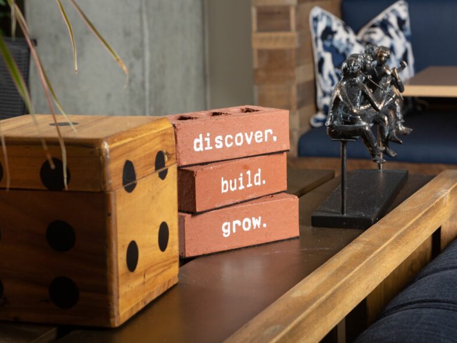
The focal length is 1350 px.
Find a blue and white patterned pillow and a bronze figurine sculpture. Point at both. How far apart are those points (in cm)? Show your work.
Blue and white patterned pillow: pixel (350, 43), depth ≈ 437.8 cm
Bronze figurine sculpture: pixel (356, 122), depth ≈ 223.1 cm
Difference across the image ≈ 41.5 cm
Depth difference = 437.8 − 223.1 = 214.7 cm
Straight-line distance = √(difference across the image² + depth difference²) = √(41.5² + 214.7²) = 218.7 cm
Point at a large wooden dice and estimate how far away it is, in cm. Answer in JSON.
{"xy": [77, 223], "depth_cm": 177.0}
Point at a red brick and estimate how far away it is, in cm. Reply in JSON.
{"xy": [239, 225], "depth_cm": 208.2}
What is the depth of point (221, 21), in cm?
555.5
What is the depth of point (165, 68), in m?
5.147
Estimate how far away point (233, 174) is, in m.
2.057
